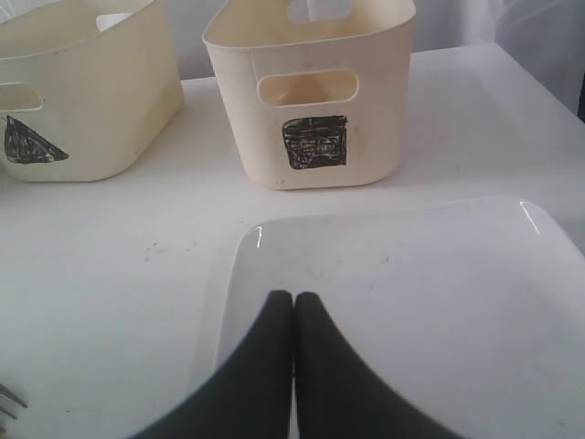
Operator: what depth is the white plate seen at (412, 273) at
Robot: 13.5 inches.
Operator: Which of these two is further from the camera: the spot at pixel (523, 143), the spot at pixel (64, 379)?
Robot: The spot at pixel (523, 143).
Operator: What's the distance between the spot at pixel (174, 58) and the white plate seen at (412, 273)?
Robot: 17.5 inches.
